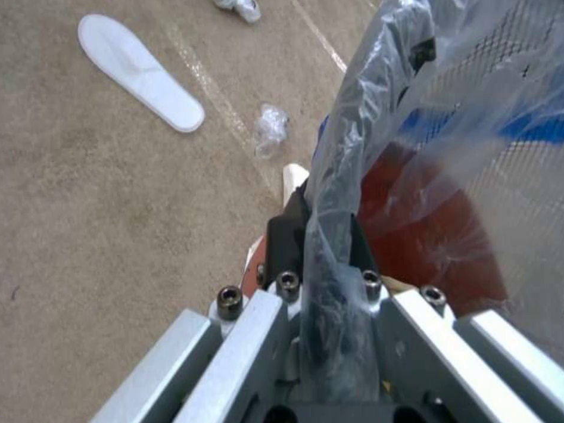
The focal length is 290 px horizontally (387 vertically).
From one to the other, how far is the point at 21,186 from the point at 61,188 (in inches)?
1.85

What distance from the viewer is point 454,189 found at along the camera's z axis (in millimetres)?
184

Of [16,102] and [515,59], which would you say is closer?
[515,59]

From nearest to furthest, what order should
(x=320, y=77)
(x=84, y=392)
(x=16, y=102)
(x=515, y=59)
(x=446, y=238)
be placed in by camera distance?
(x=515, y=59)
(x=446, y=238)
(x=84, y=392)
(x=16, y=102)
(x=320, y=77)

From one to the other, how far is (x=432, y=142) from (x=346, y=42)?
1081 millimetres

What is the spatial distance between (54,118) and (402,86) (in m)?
0.573

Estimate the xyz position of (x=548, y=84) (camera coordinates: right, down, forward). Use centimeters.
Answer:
(13.6, -4.9, 14.7)

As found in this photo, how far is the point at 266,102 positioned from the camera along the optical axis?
2.474 ft

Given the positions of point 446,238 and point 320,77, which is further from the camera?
point 320,77

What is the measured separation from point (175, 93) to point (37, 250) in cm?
33.7

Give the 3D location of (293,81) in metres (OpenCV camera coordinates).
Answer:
(0.035, -0.287, 0.853)

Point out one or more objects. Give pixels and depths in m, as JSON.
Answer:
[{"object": "trash bin", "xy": [438, 236], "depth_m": 0.190}]

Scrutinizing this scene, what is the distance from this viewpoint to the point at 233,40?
797 millimetres

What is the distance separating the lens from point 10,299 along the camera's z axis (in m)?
0.365

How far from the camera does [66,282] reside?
0.399 m

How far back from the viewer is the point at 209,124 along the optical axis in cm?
63.5

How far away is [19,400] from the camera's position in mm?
334

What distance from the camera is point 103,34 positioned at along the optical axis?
590mm
